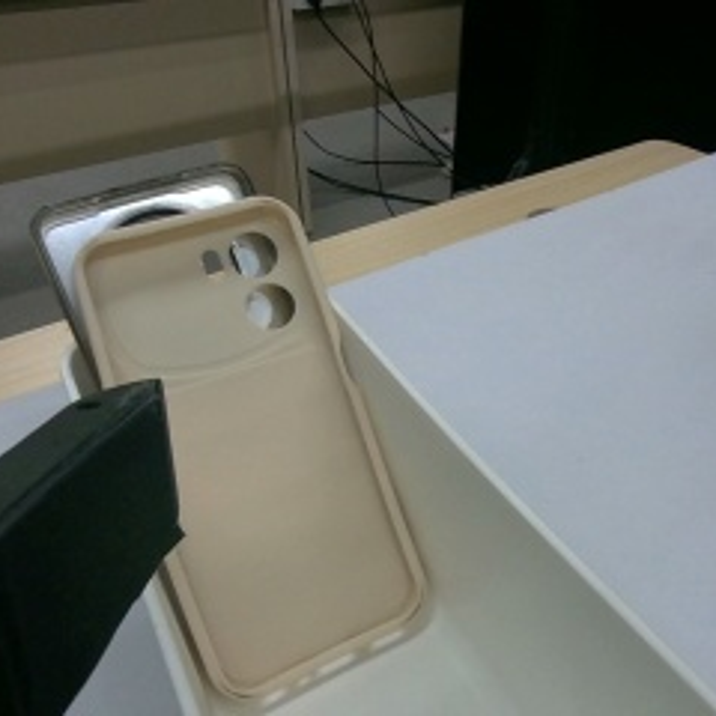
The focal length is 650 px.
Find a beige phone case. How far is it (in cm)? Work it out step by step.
Position in the image: (296, 580)
Opposite edges: (169, 221), (325, 666)
Size in the image = √((325 − 169)² + (666 − 221)²) = 472 px
True size ≈ 16.9 cm
Depth = focal length × true size / size in the image = 650 × 16.9 / 472 = 23.3 cm
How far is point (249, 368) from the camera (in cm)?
24.3
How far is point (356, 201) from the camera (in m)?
1.983
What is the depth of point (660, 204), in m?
0.539
